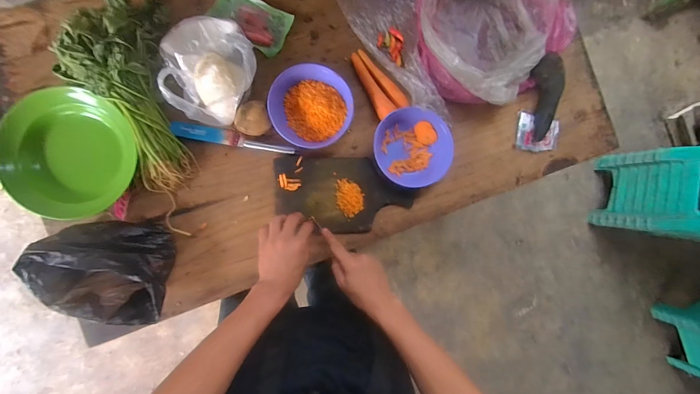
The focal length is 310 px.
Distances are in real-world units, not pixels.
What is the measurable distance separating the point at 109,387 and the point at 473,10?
5.897 feet

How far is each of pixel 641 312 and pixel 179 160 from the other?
107.96 inches

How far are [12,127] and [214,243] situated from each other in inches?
14.53

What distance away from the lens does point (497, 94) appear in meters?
0.59

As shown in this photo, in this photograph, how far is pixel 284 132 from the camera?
561 millimetres

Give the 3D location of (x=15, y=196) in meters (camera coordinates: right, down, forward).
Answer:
(-0.553, -0.002, 0.516)

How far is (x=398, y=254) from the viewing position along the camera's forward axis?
150.6cm

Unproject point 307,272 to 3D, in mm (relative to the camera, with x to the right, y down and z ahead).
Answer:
(-139, 248, 1018)

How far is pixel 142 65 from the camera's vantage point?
1.729 feet

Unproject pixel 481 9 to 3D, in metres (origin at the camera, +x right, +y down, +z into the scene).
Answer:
(0.280, -0.400, 0.663)

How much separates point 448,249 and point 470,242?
0.14 m

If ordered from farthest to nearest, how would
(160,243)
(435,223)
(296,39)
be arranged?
1. (435,223)
2. (296,39)
3. (160,243)

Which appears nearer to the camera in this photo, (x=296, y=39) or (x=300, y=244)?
(x=300, y=244)

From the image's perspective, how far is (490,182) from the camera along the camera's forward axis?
2.158 ft

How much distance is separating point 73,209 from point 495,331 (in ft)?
5.94

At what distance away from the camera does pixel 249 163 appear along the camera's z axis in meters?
0.59

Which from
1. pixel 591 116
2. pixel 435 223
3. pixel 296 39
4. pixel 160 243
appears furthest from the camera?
pixel 435 223

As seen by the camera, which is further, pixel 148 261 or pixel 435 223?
pixel 435 223

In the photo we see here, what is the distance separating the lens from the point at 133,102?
51.9 cm

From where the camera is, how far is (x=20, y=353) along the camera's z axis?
4.198 ft

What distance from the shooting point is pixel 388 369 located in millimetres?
406

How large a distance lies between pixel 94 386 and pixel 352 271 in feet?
4.73
